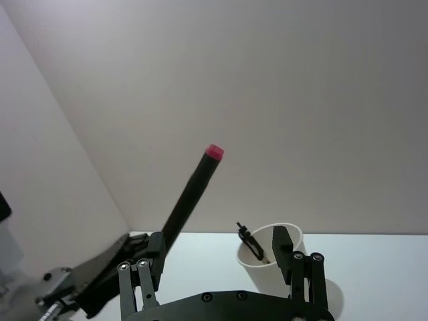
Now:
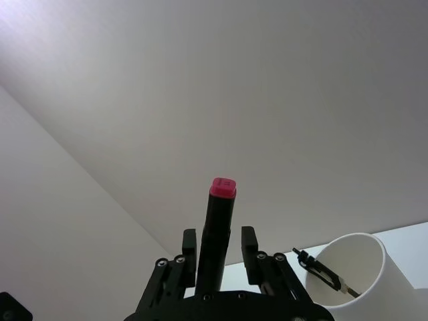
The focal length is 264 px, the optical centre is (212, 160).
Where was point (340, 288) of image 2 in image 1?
[261, 259]
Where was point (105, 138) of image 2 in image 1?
[94, 79]
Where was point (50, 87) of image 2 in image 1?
[52, 10]
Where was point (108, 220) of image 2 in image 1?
[71, 157]
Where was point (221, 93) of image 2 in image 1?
[217, 78]
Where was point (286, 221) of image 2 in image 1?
[235, 203]
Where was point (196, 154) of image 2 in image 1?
[177, 123]
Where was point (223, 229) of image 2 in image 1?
[203, 175]
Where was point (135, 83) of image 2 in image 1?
[143, 40]
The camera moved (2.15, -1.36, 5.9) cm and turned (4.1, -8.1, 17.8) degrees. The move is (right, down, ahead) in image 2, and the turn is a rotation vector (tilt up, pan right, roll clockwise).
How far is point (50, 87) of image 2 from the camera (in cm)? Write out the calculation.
In image 1: (52, 10)
Lens distortion: small
Without the rotation = (52, 10) rotated by (-4.1, 8.1, -17.8) degrees = (72, 88)
Disparity in x = 72 − 50 = 22 px
Pixels from centre = 72 − 212 = -140 px
Depth = (focal length × move right − pixels from centre × move ahead) / disparity = (264 × 2.15 − (-140) × 5.9) / 22 = (567.6 − (-826)) / 22 = 1393.6 / 22 = 63.3 cm
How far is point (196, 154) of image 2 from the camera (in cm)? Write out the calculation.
In image 1: (177, 123)
Lens distortion: small
Without the rotation = (177, 123) rotated by (-4.1, 8.1, -17.8) degrees = (207, 149)
Disparity in x = 207 − 196 = 11 px
Pixels from centre = 207 − 212 = -5 px
Depth = (focal length × move right − pixels from centre × move ahead) / disparity = (264 × 2.15 − (-5) × 5.9) / 11 = (567.6 − (-29.5)) / 11 = 597.1 / 11 = 54.3 cm
